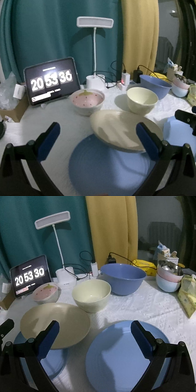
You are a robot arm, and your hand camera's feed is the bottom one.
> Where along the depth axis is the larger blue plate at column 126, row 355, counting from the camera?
6.4 inches, roughly.
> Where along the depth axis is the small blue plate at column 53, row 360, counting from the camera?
6.4 inches, roughly.
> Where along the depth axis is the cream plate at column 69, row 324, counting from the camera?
9.9 inches, roughly.
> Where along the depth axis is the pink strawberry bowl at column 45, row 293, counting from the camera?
14.3 inches, roughly.
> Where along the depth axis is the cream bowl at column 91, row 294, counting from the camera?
13.2 inches, roughly.
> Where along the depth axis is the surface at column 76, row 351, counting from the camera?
7.4 inches, roughly.
